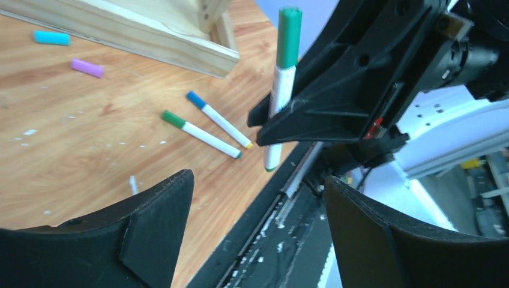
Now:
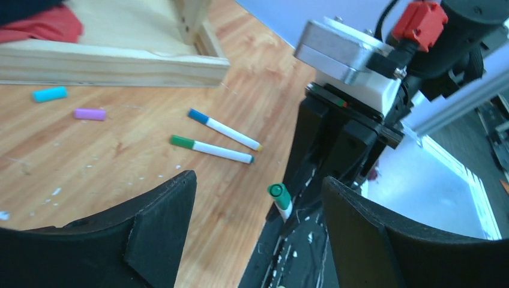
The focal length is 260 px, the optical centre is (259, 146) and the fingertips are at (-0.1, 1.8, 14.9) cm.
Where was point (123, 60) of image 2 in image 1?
[134, 25]
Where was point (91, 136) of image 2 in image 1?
[82, 89]
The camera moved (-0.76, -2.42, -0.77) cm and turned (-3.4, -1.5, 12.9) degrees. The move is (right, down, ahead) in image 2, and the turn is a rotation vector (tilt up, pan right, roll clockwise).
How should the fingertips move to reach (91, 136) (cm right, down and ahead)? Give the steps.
Match in image 1: (82, 89)
Lens distortion: small
With the camera's turn undone = (82, 89) rotated by (3.4, 1.5, -12.9) degrees = (80, 114)
Parallax in y = 114 - 136 = -22 px
Pixels from centre = 114 - 146 = -32 px
Depth = (focal length * move down - pixels from centre * move ahead) / parallax = (260 * (-2.42) - (-32) * (-0.77)) / (-22) = (-629.2 - 24.64) / (-22) = -653.84 / (-22) = 29.7 cm
Right of the camera: about -19.4 cm
Down from the camera: about -1.2 cm
Offset = (right, down, depth) - fingertips = (-19.4, -1.2, 29.7) - (-0.1, 1.8, 14.9) = (-19.3, -3.0, 14.8) cm
If I closed now, would that point be between the fingertips? no
